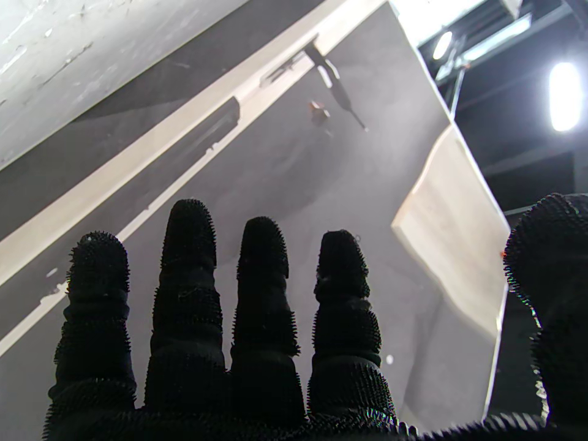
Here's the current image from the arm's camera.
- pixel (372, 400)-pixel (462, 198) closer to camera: Pixel (372, 400).
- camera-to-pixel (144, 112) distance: 510 millimeters.
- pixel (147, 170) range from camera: 497 millimeters.
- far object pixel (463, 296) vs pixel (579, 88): Pixel (579, 88).
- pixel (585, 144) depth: 2946 millimeters.
